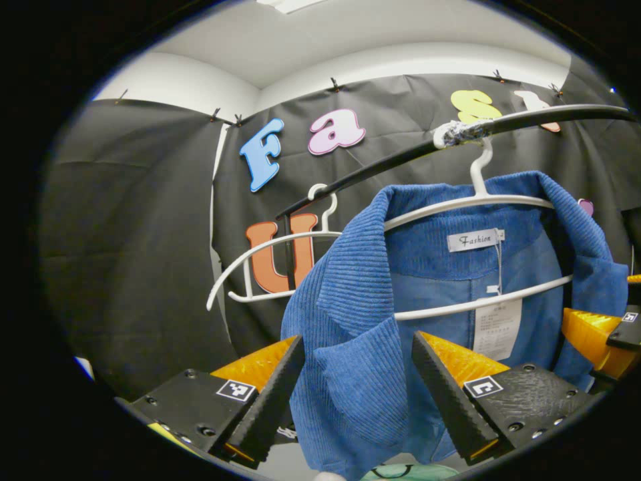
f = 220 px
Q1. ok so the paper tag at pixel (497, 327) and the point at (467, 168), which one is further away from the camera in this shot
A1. Depth comparison of the paper tag at pixel (497, 327) and the point at (467, 168): the farther is the point at (467, 168).

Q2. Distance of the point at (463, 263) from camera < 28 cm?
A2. yes

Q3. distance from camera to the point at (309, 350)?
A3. The point at (309, 350) is at a depth of 13.9 cm.

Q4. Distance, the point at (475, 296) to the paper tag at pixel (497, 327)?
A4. The actual distance between the point at (475, 296) and the paper tag at pixel (497, 327) is close to 4.5 cm.

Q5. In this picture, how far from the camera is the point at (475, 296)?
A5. From where the picture was taken, the point at (475, 296) is about 13.9 cm away.

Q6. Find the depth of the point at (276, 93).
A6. The z-distance from the camera to the point at (276, 93) is 144.6 cm.

